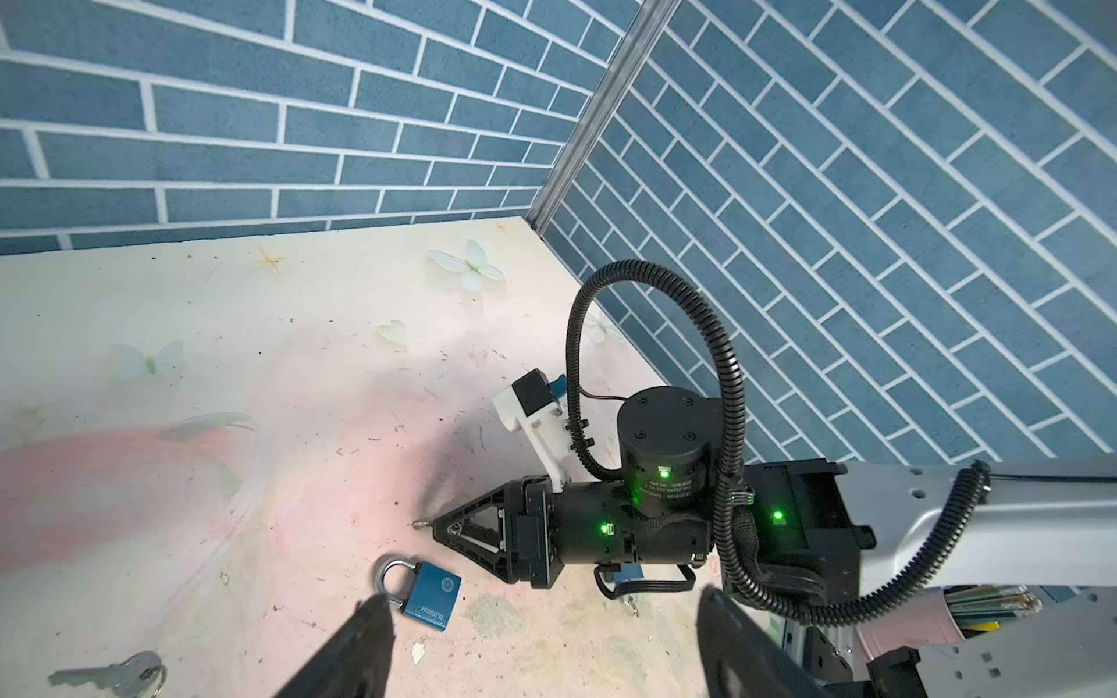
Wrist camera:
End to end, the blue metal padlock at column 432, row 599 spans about 2.5 in.
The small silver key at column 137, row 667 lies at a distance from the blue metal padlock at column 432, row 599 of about 6.4 in.
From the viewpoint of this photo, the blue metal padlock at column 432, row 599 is 11.7 in away.
